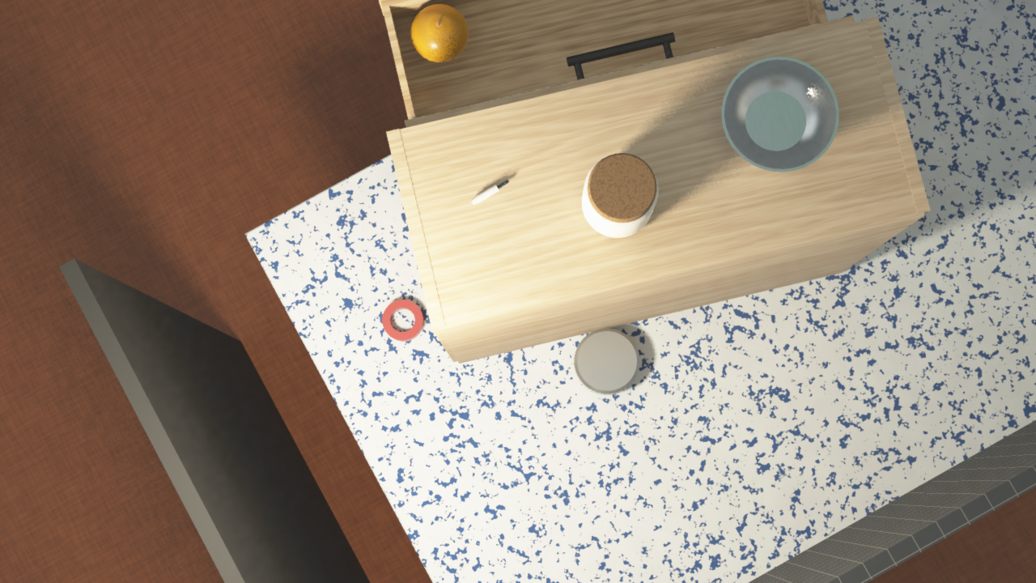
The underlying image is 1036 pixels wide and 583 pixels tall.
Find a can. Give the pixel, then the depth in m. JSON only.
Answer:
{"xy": [606, 361], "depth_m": 2.117}

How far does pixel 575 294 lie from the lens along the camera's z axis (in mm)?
1697

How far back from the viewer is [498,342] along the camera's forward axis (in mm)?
1990

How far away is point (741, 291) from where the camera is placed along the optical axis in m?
2.08

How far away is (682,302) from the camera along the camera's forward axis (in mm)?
2039

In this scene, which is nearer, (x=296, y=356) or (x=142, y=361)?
(x=142, y=361)

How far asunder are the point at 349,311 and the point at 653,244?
59.1 cm

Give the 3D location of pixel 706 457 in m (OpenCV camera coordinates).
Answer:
(0.244, 0.216, 2.136)

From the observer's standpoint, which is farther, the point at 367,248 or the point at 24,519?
the point at 24,519

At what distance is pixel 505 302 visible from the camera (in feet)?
5.57

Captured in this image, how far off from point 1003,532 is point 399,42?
160.5cm

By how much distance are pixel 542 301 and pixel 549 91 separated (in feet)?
0.74

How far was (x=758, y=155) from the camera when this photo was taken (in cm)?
169.9

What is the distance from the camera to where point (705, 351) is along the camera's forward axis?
2.15m

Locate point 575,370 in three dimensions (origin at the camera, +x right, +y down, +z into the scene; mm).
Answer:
(75, 102, 2120)

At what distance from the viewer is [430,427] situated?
84.41 inches

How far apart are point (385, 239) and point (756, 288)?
1.606 ft

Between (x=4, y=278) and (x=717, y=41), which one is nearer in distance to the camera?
(x=717, y=41)
